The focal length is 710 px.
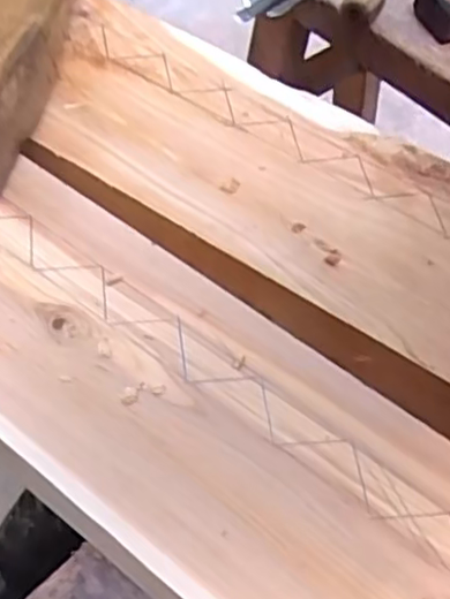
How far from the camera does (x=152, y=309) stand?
1.019 feet

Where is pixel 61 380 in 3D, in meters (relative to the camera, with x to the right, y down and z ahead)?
(-0.067, 0.034, 0.290)

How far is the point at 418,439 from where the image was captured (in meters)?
0.283

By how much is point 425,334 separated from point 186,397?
113mm

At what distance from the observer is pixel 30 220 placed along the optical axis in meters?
0.336

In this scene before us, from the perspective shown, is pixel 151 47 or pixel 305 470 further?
pixel 151 47

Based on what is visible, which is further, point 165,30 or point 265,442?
point 165,30

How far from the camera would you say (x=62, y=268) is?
0.322 m

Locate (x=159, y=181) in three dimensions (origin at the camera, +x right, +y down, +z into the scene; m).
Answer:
(-0.033, -0.058, 0.365)

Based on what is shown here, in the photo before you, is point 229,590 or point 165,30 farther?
point 165,30

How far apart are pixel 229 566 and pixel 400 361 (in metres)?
0.122

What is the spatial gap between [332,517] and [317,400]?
5.0 centimetres

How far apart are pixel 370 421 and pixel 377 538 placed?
49mm

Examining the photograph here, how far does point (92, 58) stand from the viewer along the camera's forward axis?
41.4 centimetres

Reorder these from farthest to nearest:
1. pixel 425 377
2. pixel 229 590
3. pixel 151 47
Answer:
pixel 151 47 > pixel 425 377 > pixel 229 590

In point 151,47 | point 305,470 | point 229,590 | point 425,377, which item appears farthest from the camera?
point 151,47

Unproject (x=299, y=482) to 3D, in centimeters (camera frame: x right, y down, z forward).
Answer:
(2.9, 7.1, 26.9)

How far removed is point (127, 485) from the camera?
0.266 meters

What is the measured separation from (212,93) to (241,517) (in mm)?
240

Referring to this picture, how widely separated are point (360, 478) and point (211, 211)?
0.150 m

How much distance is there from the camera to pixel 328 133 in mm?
388

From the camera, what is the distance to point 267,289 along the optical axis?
1.107 feet

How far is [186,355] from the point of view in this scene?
0.298 m
